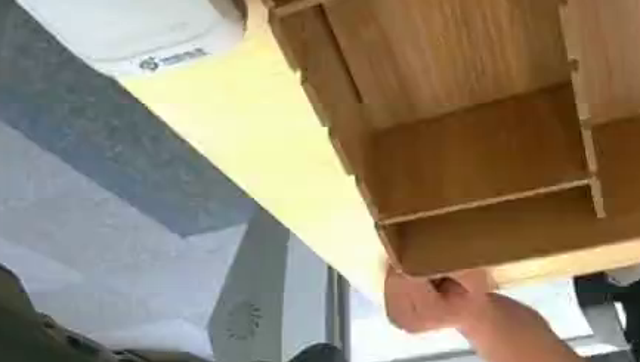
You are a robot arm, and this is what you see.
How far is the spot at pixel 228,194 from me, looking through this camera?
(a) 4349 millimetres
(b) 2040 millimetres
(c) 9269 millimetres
b
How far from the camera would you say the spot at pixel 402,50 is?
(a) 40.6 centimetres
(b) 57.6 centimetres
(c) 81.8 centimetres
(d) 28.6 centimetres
d
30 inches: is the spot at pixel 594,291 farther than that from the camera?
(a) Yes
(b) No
a
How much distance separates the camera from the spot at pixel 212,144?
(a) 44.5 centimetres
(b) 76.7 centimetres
a
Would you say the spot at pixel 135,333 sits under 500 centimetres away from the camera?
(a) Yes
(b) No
a
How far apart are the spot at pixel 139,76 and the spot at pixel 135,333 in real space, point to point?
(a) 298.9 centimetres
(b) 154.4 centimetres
a
